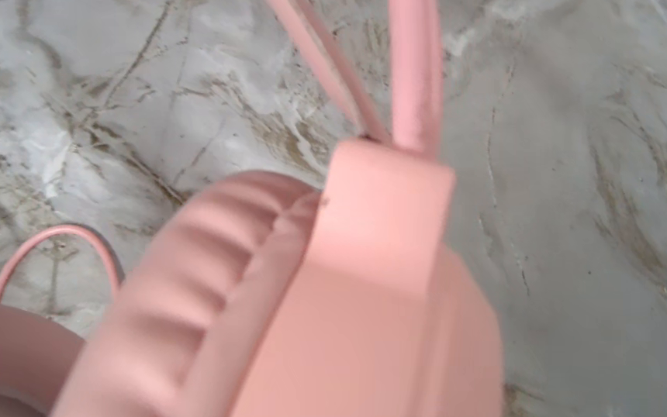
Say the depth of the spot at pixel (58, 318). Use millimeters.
The camera is 254 mm from the spot at pixel (58, 318).
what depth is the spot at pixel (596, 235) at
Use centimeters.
Close to 30.0 cm.
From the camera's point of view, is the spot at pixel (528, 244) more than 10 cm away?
yes
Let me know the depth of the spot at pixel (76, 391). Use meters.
Roughly 0.068 m.
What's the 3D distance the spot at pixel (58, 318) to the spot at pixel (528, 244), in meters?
0.245 m
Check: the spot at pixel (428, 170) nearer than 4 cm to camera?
no
